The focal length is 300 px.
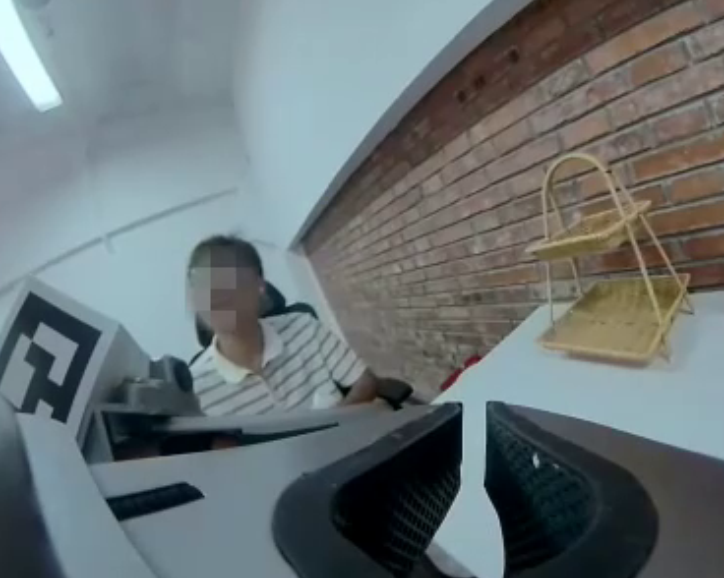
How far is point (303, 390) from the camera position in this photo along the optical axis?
85.2 cm

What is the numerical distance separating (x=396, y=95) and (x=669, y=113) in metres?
0.65

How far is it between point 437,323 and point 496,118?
0.89m

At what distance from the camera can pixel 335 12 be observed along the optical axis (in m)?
0.81

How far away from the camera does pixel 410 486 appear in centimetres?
8.2

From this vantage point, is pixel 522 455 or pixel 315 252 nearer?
pixel 522 455

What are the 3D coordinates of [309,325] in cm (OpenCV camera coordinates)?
(-15.9, 11.0, 94.5)

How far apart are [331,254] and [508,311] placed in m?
1.52

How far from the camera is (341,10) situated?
77.1 cm

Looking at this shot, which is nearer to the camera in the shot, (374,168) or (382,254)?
(374,168)

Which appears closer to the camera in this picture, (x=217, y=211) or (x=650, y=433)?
(x=650, y=433)

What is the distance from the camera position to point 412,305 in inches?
55.73

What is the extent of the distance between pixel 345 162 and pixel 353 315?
54.57 inches

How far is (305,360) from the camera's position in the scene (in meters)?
0.88

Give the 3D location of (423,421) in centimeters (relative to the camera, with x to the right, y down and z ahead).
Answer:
(1.9, 4.5, 9.5)

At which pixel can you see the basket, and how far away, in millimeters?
(612, 270), 495 millimeters

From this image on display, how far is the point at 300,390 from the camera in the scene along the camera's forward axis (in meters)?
0.85

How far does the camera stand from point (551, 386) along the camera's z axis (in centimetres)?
41.3
